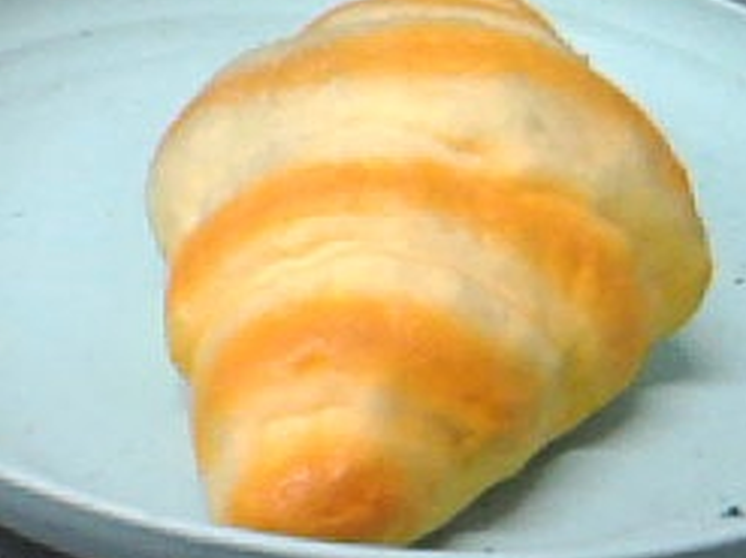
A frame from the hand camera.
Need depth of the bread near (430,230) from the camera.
7.6 inches.
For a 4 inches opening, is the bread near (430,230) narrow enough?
Yep.
